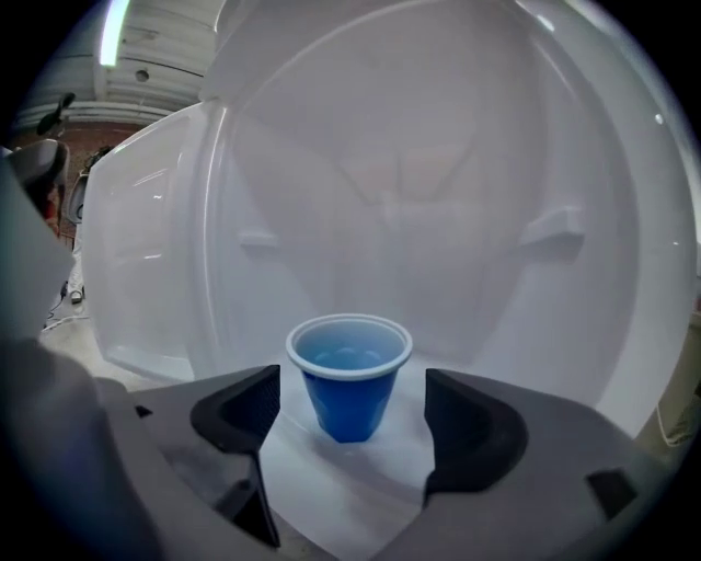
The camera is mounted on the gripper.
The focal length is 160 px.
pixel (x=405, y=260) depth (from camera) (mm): 203
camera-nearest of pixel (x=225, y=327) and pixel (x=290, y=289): pixel (x=225, y=327)
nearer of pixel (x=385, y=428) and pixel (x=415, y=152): pixel (x=385, y=428)
